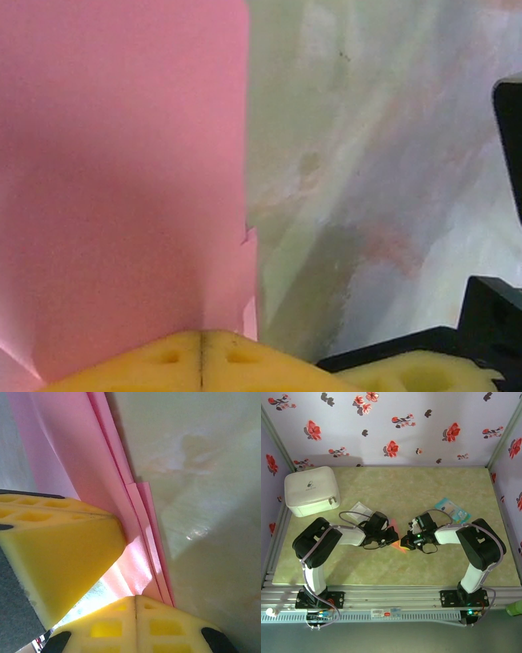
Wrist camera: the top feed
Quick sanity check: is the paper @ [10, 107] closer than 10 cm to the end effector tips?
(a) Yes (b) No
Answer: a
